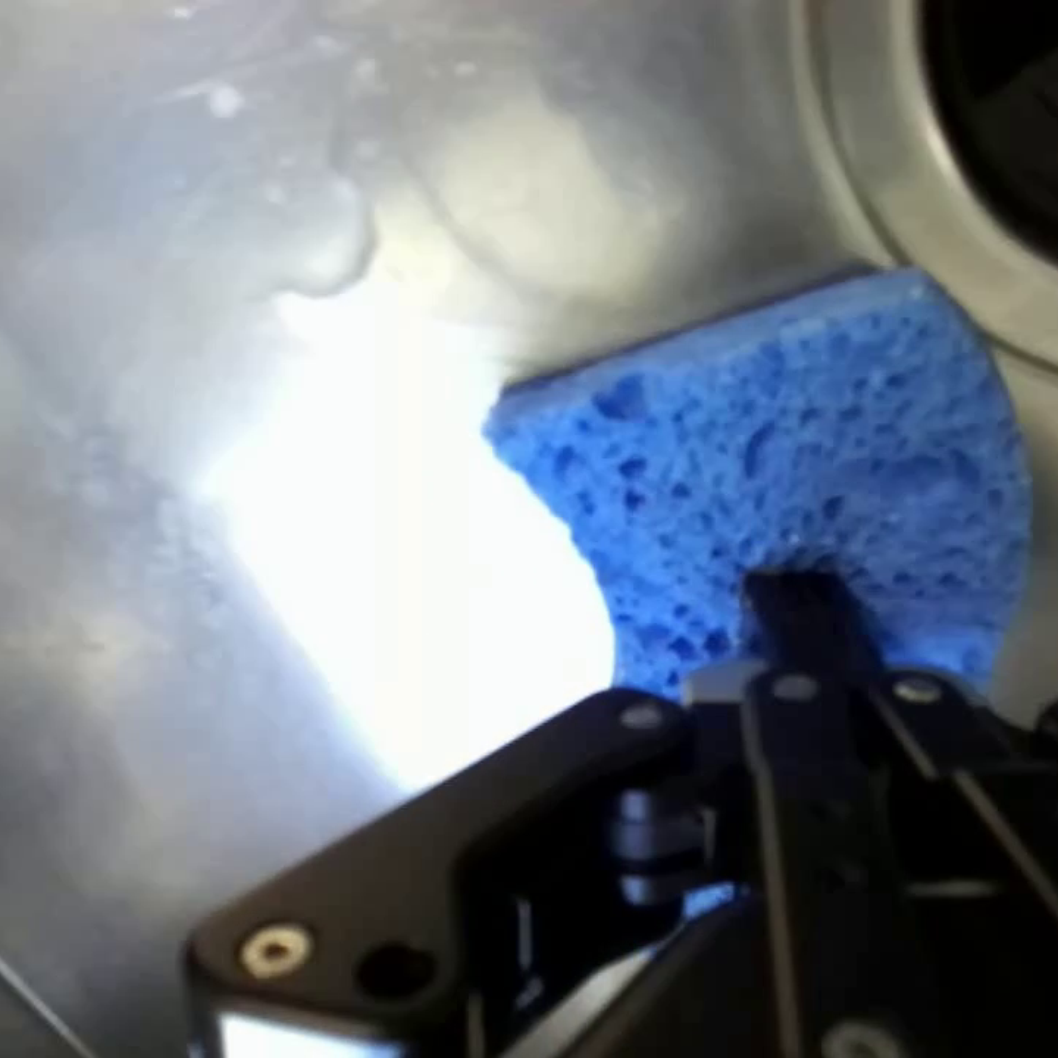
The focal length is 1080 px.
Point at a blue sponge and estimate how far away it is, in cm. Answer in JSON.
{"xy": [792, 470], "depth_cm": 15.6}
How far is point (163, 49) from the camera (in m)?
0.155
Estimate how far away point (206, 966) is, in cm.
8.2
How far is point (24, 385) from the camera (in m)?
0.178
